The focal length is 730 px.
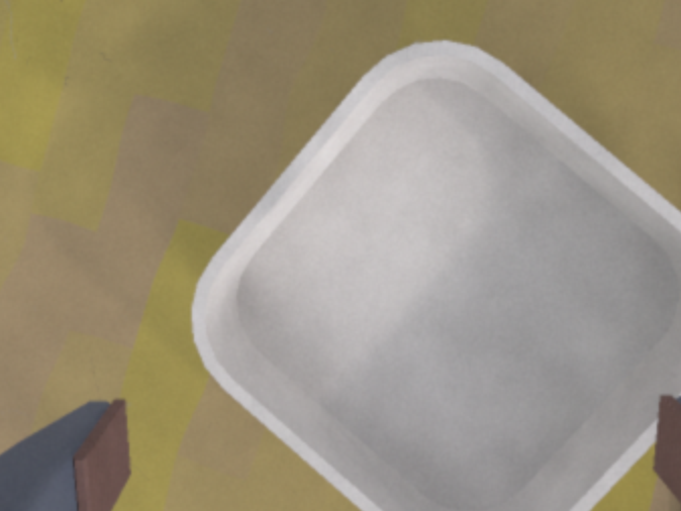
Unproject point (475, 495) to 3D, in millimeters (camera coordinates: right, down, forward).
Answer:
(43, 76, 230)

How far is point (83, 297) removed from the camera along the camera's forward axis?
0.795 ft

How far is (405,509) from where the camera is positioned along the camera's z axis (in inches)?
8.28

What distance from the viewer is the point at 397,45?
0.225m

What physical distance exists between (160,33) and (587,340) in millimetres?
166

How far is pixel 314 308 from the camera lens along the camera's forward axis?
0.231 m

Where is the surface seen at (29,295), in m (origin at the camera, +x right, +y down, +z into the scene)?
(-0.104, 0.013, 0.244)

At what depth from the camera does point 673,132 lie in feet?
0.717

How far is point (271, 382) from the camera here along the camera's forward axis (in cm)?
21.9

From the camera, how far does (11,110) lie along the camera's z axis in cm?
24.0

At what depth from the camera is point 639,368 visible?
219 millimetres
